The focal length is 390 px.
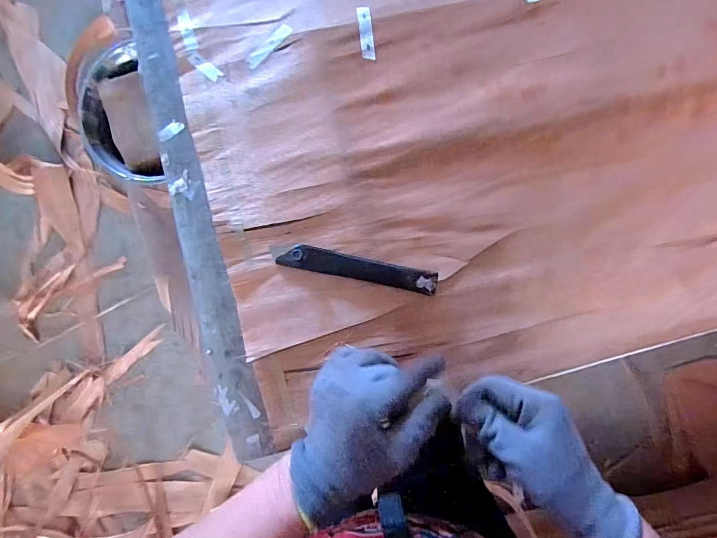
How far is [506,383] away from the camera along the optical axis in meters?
0.31

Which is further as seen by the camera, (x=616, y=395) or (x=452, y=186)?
(x=616, y=395)

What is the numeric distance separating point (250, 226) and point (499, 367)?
0.29 metres

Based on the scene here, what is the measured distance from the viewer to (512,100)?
39.1 cm

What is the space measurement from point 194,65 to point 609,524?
21.13 inches

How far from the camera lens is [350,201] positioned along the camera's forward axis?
0.39 m

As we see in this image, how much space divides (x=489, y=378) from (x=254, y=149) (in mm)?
312

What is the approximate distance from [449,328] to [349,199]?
0.544 ft

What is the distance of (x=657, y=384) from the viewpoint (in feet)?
3.73

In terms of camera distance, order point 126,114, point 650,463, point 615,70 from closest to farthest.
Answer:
1. point 615,70
2. point 126,114
3. point 650,463

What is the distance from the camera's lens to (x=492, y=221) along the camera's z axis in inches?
15.40

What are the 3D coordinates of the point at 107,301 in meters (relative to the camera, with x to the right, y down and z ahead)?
(-0.782, 0.101, 1.219)

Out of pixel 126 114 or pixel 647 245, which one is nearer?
pixel 647 245

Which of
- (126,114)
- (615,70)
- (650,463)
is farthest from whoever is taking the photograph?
(650,463)

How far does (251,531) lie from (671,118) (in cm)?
52.2

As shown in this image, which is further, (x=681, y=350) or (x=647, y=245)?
(x=681, y=350)

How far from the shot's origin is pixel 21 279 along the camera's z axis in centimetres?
120.2

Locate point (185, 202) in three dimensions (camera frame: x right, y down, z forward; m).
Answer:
(-0.181, -0.070, 0.408)

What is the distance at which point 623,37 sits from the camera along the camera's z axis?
38.7cm

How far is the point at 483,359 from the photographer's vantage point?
1.311ft

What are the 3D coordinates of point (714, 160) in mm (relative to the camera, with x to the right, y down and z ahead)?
(358, -109, 393)

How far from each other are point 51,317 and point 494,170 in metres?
1.37

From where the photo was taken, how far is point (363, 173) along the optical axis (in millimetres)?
391
